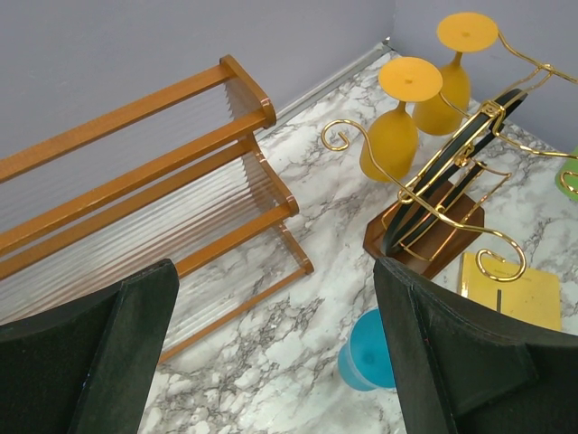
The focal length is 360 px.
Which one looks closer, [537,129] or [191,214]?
[191,214]

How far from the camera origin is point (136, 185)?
33.6cm

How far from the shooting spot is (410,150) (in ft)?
1.640

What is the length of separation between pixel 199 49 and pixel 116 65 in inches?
5.09

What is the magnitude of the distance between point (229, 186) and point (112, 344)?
0.598 m

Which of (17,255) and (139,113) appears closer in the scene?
(139,113)

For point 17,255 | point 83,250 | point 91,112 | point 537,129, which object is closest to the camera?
point 17,255

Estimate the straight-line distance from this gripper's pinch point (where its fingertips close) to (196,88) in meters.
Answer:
0.313

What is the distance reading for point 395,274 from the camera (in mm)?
123

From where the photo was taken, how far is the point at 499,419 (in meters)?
0.066

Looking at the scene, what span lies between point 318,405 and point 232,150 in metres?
0.384

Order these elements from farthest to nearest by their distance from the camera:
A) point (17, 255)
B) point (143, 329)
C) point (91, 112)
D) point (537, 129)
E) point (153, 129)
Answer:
1. point (537, 129)
2. point (153, 129)
3. point (91, 112)
4. point (17, 255)
5. point (143, 329)

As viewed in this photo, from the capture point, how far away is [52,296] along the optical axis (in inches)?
22.87

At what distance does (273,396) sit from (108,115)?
423mm

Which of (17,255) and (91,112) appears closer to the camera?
(17,255)

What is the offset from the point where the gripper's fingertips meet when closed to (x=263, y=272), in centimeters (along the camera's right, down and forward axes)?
(-4.2, 6.7, 44.8)

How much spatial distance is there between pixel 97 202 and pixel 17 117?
225 millimetres

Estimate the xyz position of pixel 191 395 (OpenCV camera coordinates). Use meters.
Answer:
(-0.146, 0.252, 0.511)

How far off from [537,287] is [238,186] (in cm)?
53.6

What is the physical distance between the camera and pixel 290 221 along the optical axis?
64.3cm

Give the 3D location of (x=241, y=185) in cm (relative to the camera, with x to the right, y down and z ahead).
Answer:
(-9.7, -6.9, 67.9)

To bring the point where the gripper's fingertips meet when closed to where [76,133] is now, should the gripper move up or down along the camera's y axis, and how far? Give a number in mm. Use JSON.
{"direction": "up", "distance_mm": 110}

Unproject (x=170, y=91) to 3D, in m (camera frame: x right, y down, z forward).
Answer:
(-0.135, -0.143, 0.389)

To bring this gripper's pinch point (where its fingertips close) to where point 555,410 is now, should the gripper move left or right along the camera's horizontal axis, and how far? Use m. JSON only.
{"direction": "right", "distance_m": 0.048}

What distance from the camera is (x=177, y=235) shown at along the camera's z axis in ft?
2.070

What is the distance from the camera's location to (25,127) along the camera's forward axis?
1.474 feet

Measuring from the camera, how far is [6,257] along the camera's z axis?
17.87 inches
